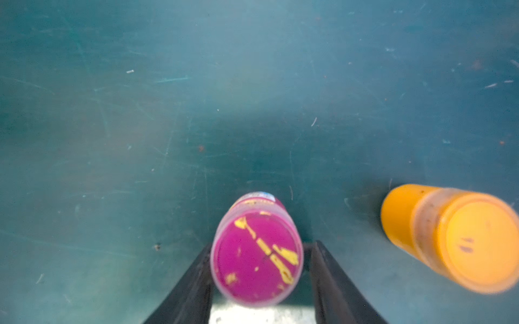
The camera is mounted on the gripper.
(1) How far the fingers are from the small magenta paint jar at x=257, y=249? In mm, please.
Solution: 44 mm
